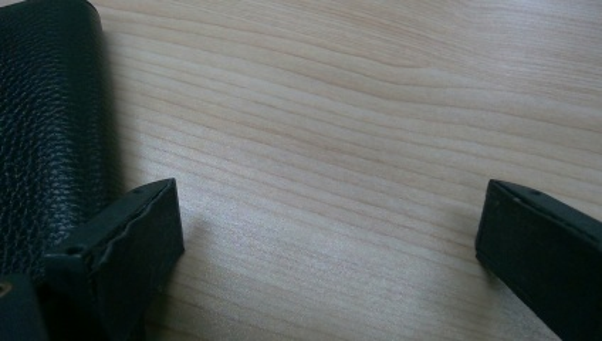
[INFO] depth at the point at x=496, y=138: 4.4 inches
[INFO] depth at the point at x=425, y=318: 3.4 inches
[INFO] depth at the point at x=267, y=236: 3.8 inches
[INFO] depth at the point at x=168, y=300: 3.5 inches
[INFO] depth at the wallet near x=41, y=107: 3.9 inches
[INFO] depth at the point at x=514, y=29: 5.4 inches
